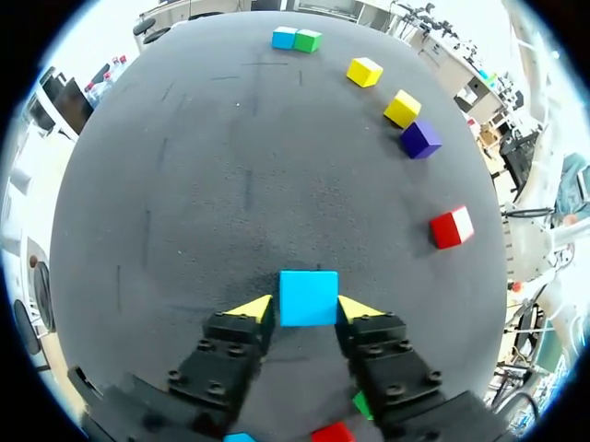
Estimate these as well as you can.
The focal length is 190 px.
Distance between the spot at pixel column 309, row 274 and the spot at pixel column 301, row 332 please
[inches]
2.0
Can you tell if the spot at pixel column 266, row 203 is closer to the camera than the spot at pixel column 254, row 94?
yes
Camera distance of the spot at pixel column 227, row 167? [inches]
5.4
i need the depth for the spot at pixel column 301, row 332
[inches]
4.6
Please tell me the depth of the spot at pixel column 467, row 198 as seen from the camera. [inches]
7.2
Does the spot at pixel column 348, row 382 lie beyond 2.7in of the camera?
yes
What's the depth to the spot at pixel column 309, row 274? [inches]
3.9
